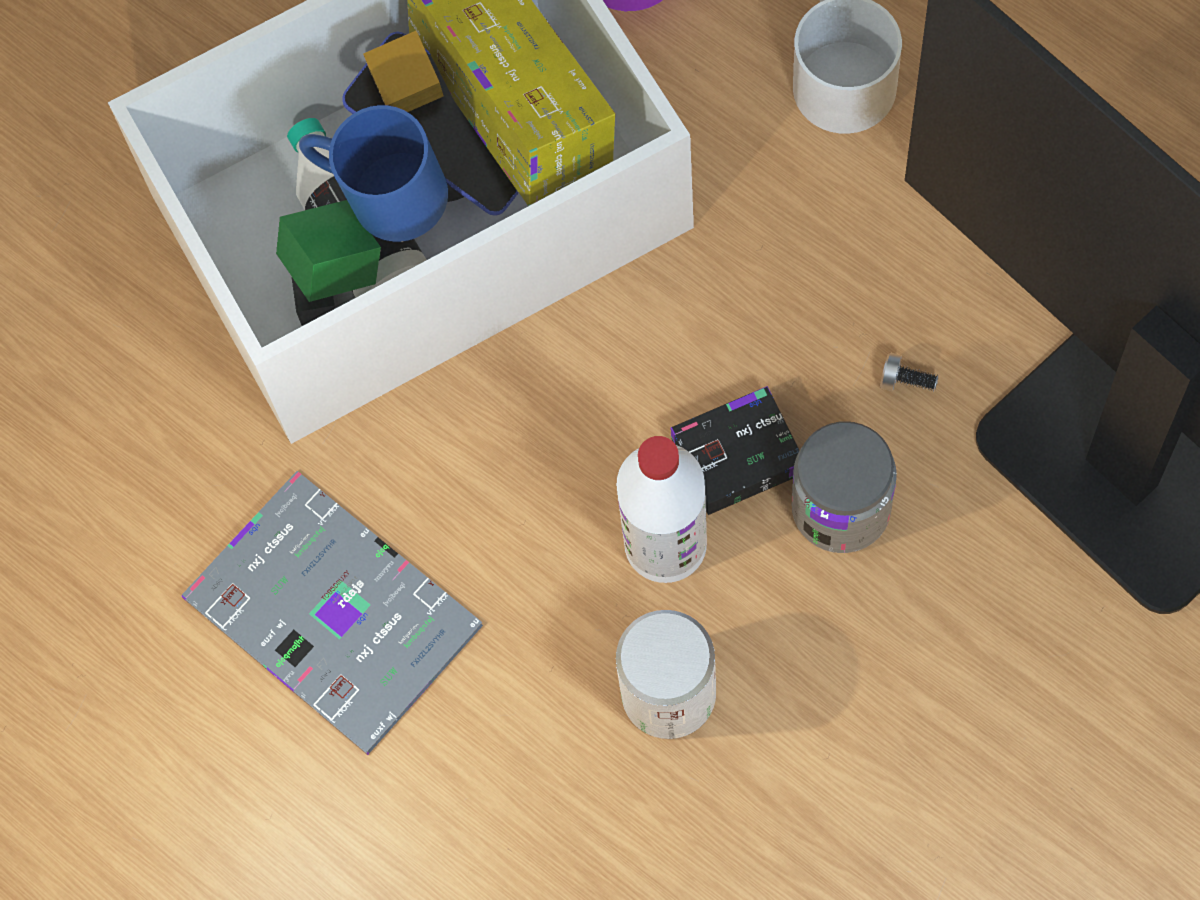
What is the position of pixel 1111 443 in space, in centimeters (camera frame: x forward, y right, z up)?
(206.1, 39.5, 0.5)

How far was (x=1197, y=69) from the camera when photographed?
7.400ft

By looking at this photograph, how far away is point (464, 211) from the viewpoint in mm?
2240

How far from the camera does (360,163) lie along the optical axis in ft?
6.946

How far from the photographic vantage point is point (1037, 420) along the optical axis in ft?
7.031

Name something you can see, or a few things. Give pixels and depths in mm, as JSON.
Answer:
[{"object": "book", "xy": [332, 612], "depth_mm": 2117}, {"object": "block", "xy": [404, 73], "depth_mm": 2106}]

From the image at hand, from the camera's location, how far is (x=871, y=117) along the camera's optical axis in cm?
223.5

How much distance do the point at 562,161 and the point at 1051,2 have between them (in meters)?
0.492

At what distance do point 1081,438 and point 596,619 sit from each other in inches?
16.32

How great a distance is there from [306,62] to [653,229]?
0.316m

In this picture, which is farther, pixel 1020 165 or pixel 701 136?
pixel 701 136

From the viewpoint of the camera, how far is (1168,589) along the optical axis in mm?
2089

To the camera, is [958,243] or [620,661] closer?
[620,661]

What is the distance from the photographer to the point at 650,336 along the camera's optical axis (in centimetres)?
219.6

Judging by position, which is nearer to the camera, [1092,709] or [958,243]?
[1092,709]

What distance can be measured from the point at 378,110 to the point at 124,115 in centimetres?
20.8

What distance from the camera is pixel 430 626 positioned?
2109 mm

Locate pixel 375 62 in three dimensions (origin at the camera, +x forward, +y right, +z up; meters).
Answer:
(2.107, -0.177, 0.306)
